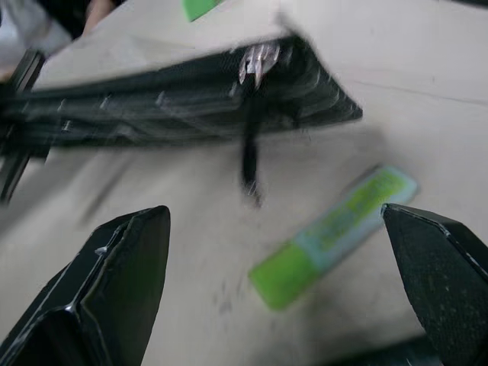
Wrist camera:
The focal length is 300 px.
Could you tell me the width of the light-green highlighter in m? 0.025
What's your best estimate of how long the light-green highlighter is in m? 0.110
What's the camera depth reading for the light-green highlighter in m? 0.172
